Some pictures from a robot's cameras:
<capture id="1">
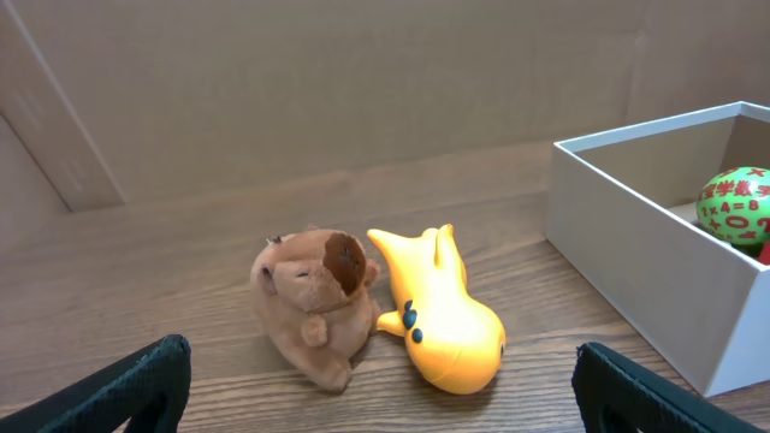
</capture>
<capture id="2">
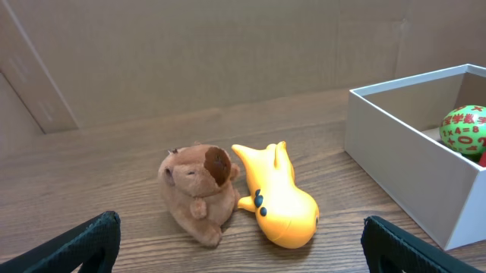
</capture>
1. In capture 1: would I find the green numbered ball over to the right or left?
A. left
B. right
B
